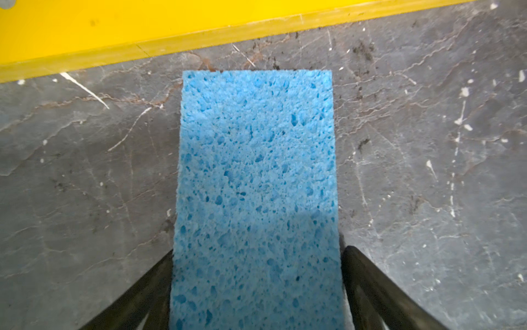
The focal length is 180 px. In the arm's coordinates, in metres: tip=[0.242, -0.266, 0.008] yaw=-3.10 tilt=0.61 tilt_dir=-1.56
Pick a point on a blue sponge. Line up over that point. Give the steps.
Blue sponge: pixel (257, 171)
Going straight down, the gripper lands at: (263, 262)
Offset right in the image: about -0.002 m
Offset up in the image: about 0.043 m
Image right, in the arm's axes = (cos(yaw), sin(yaw)) = (cos(-3.10), sin(-3.10)) = (-0.999, -0.042)
Image up, in the arm's axes = (-sin(yaw), cos(yaw)) = (0.042, -0.999)
Move = offset right * image right + offset up * image up = -0.002 * (-0.999, -0.042) + 0.043 * (0.042, -0.999) = (0.004, -0.043) m
Goal = tip + move = (0.242, -0.266) + (0.004, -0.043) = (0.246, -0.309) m
Distance to move = sqrt(0.004^2 + (-0.043)^2) = 0.043 m
Lined up already (within 0.02 m)? 0.043 >= 0.02, so no
